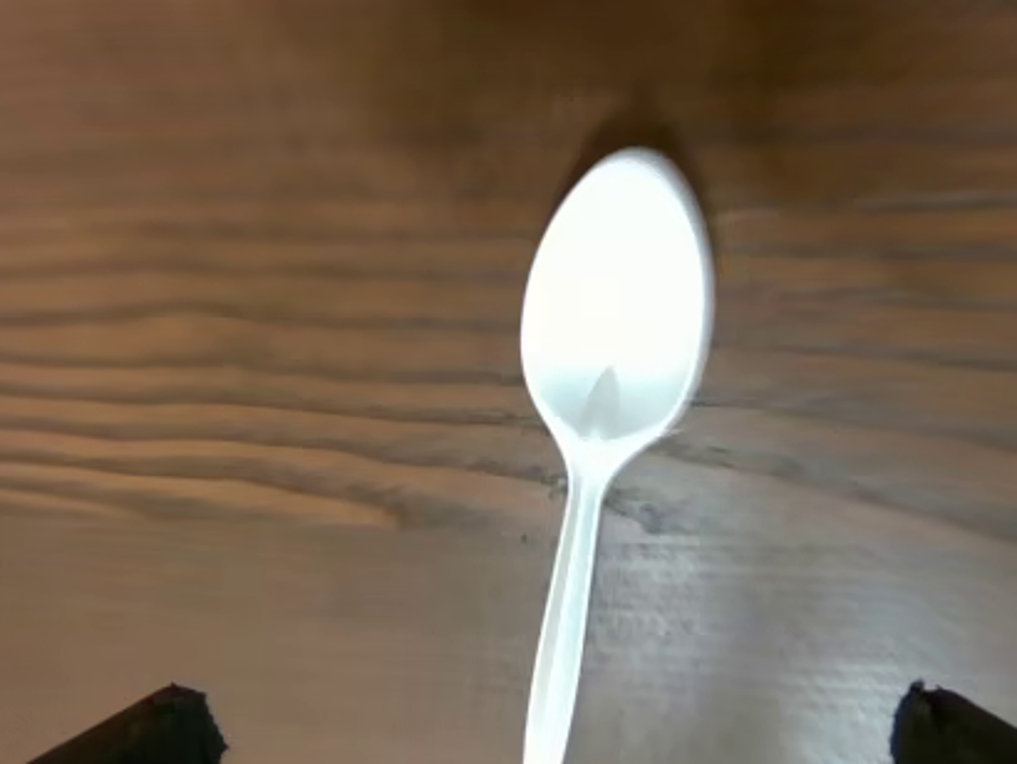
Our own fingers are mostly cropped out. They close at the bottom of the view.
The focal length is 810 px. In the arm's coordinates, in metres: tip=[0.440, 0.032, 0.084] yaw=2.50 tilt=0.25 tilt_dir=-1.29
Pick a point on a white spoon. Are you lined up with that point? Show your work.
White spoon: pixel (616, 331)
Spot straight below the gripper: (625, 476)
Error right in the image: about -0.001 m
Error up in the image: about 0.035 m
Image right, in the arm's axes = (cos(yaw), sin(yaw)) = (cos(2.50), sin(2.50)) = (-0.801, 0.598)
Image up, in the arm's axes = (-sin(yaw), cos(yaw)) = (-0.598, -0.801)
Move = error right * image right + error up * image up = -0.001 * (-0.801, 0.598) + 0.035 * (-0.598, -0.801) = (-0.020, -0.029) m
Target = tip + move = (0.440, 0.032) + (-0.020, -0.029) = (0.420, 0.003) m
Distance to move = sqrt((-0.020)^2 + (-0.029)^2) = 0.035 m
Lined up (within 0.02 m)? 0.035 >= 0.02, so no
